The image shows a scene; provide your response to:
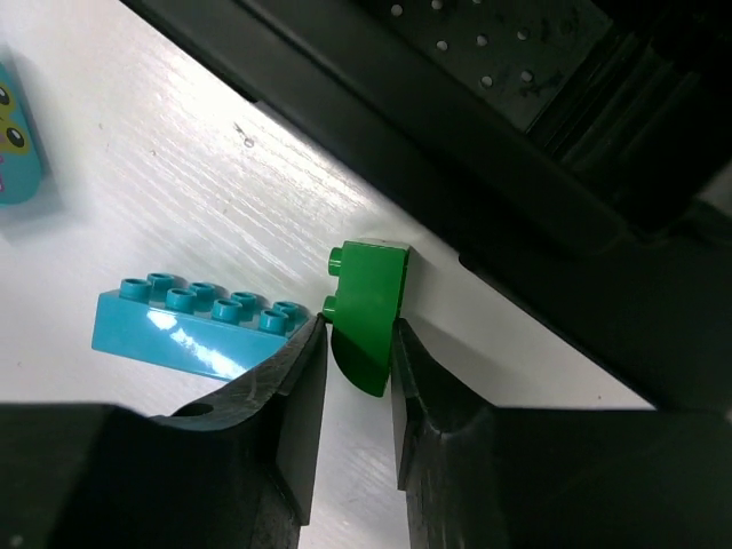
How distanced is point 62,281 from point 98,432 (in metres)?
0.17

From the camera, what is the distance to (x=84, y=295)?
175 millimetres

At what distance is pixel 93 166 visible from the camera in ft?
0.55

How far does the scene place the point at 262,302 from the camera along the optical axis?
0.565 ft

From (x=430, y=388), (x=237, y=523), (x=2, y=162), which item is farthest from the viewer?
(x=2, y=162)

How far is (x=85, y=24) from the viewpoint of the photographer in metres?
0.16

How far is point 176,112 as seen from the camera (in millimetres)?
165

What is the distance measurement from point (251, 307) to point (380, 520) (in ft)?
0.34

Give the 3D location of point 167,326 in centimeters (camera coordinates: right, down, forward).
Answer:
(-6.7, 1.8, 14.4)

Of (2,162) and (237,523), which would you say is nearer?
(237,523)

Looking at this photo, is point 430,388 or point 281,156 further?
point 281,156

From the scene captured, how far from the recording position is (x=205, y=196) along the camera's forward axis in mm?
168

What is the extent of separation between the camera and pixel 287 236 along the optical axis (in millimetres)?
169

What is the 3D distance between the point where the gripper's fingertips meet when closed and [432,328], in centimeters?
3.5

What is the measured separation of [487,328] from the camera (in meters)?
0.17

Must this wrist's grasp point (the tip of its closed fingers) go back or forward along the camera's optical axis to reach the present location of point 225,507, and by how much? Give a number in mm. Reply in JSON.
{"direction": "back", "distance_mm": 90}

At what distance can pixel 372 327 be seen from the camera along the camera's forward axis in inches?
5.53

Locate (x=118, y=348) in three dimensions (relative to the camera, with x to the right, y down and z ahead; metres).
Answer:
(-0.083, 0.025, 0.144)

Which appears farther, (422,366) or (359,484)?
(359,484)

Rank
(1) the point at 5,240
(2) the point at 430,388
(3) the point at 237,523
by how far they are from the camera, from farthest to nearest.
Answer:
(1) the point at 5,240 > (2) the point at 430,388 > (3) the point at 237,523

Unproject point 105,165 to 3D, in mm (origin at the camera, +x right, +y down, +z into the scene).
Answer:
(-102, -40, 168)

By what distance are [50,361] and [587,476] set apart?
0.21 meters

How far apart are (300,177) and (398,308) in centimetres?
6.3

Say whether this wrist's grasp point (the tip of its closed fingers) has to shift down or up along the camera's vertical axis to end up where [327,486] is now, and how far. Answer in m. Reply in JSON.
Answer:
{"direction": "down", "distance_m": 0.068}

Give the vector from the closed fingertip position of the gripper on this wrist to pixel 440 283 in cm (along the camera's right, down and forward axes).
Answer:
(3.0, -1.5, 2.0)

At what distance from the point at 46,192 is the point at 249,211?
80 mm

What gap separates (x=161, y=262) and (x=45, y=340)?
0.194ft
